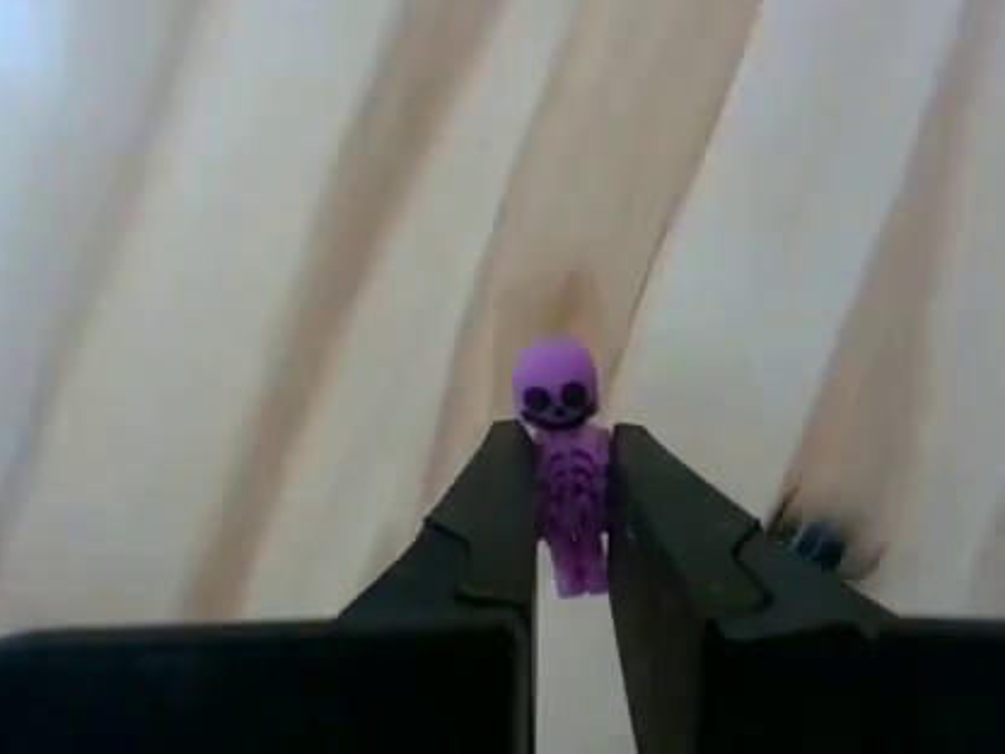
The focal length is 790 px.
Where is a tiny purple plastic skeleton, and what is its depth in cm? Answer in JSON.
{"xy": [561, 460], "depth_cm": 10.1}
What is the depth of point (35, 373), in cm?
21.2
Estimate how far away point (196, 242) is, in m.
0.206
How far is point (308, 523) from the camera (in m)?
0.201
